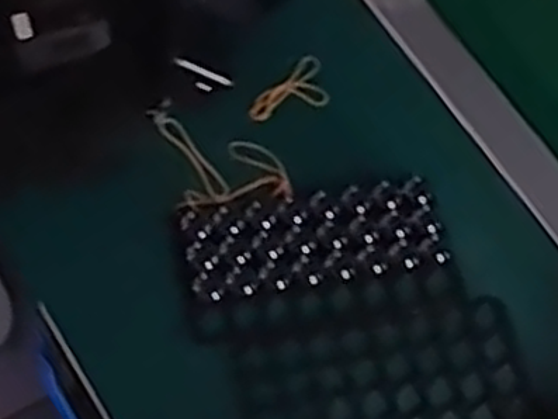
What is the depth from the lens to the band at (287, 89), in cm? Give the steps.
Edges: (248, 115), (329, 95)
Physical size across the view ≈ 6.5 cm
Apparent size = sqrt((329 - 248)^2 + (115 - 95)^2) = 83 px
Focal length ≈ 940 px
Distance from the camera = focal length * physical size / apparent size = 940 * 6.5 / 83 = 73.6 cm
